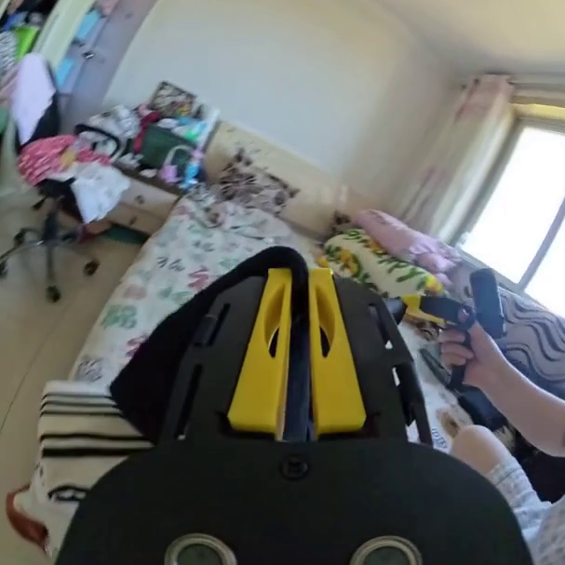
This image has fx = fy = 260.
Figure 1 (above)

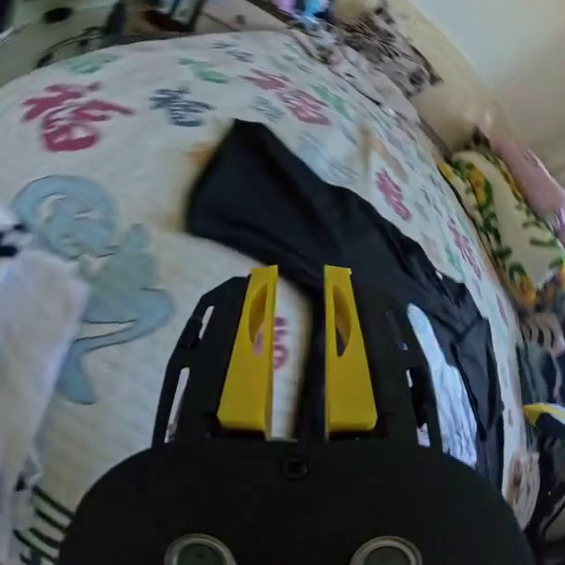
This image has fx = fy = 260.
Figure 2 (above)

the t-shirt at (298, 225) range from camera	32 centimetres
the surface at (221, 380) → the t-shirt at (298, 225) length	27 centimetres
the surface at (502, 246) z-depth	110 centimetres
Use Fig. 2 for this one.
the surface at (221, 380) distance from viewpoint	7 centimetres
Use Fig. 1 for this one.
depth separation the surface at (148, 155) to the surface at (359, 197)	88 centimetres
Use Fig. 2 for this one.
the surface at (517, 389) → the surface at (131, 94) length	128 centimetres
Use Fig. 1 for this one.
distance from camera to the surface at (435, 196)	238 centimetres
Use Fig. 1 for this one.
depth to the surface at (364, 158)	274 centimetres
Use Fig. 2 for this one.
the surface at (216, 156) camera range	30 centimetres
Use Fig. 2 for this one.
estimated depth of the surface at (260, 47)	64 centimetres
